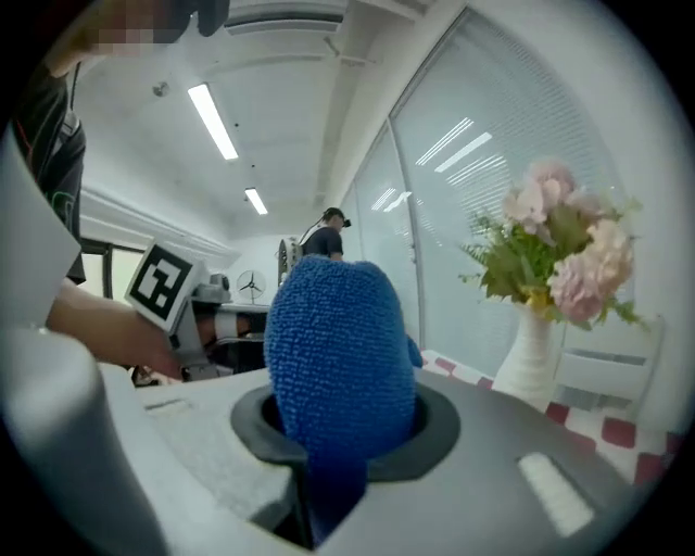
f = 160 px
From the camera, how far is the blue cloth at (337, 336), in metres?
0.058m
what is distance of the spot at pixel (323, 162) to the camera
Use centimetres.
291.3cm
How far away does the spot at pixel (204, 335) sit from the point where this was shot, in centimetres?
11.5cm
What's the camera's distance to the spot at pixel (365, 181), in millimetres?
1807mm
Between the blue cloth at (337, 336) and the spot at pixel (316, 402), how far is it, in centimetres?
2.6cm
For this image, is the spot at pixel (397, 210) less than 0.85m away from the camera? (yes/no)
no
